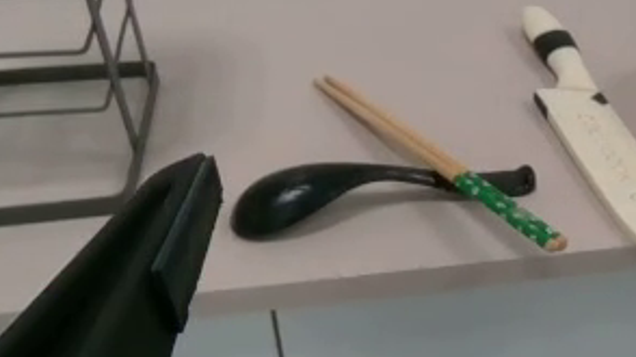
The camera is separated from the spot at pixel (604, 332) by 397 mm.
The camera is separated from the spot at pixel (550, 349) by 404 mm.
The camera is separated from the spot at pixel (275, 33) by 572 mm.
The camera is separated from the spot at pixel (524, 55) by 522 mm.
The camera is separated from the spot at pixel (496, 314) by 381 mm.
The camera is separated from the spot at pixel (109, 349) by 91 mm.
